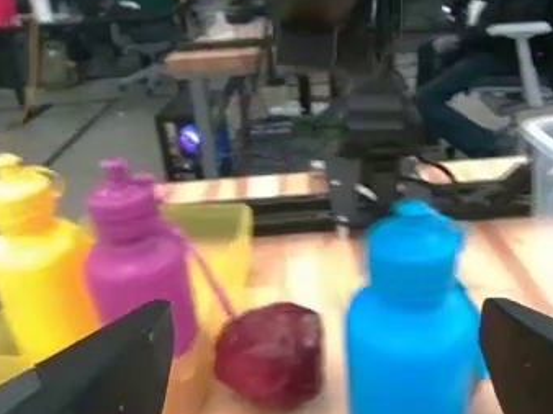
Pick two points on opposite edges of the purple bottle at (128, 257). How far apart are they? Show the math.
Real span ≈ 6.9 cm
Edge pixels: (89, 261), (190, 253)
Span in the image = √((190 − 89)² + (261 − 253)²) = 101 px
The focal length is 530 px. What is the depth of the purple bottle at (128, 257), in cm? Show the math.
Depth = focal length × real span / span in the image = 530 × 6.9 / 101 = 36.2 cm
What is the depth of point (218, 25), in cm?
198.5
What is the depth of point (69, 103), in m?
4.538
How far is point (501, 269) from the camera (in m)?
0.547
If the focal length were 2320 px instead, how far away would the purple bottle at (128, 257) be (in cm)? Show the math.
Depth = focal length × real span / span in the image = 2320 × 6.9 / 101 = 158.5 cm
